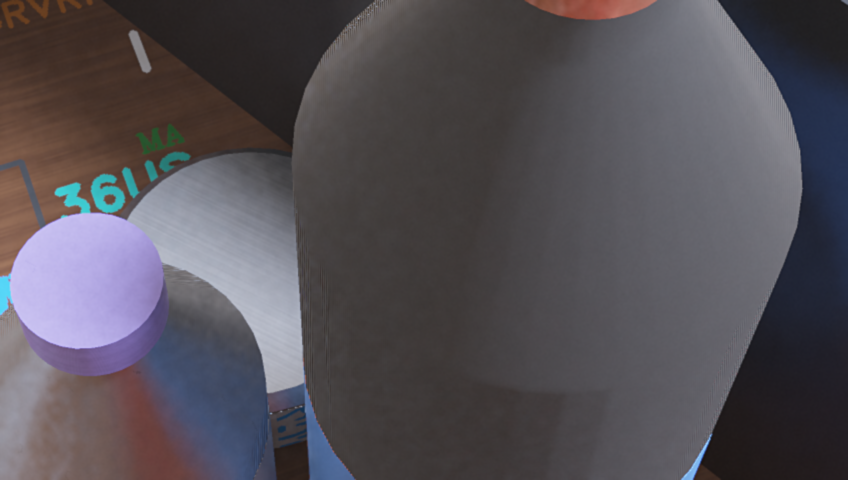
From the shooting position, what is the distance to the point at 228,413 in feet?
1.354

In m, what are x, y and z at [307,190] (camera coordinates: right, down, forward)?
(-0.020, -0.008, 0.321)

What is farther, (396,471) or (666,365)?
(396,471)

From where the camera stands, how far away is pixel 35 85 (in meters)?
0.607

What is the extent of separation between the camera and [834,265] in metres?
0.430

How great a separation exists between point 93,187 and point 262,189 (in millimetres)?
68

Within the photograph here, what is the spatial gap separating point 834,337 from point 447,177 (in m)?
0.186

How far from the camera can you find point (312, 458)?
0.421m

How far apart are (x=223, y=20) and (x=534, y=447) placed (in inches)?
10.62

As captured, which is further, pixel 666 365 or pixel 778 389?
pixel 778 389

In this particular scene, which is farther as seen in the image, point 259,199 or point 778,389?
point 259,199

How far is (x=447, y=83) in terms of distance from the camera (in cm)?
28.8

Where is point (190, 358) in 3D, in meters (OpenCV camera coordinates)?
(-0.049, 0.025, 0.402)

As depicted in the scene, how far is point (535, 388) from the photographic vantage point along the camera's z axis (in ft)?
1.013

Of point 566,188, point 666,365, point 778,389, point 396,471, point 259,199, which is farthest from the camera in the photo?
point 259,199

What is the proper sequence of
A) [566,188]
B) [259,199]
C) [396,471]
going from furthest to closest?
[259,199] → [396,471] → [566,188]

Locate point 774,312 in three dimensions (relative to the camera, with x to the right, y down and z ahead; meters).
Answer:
(0.085, 0.018, 0.463)

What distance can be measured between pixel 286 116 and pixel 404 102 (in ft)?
0.959

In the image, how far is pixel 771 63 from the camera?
0.392 meters

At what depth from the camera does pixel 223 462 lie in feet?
1.357

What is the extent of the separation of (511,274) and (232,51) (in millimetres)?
298

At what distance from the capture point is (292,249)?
0.543m

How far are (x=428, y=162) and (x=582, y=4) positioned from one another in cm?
4.2
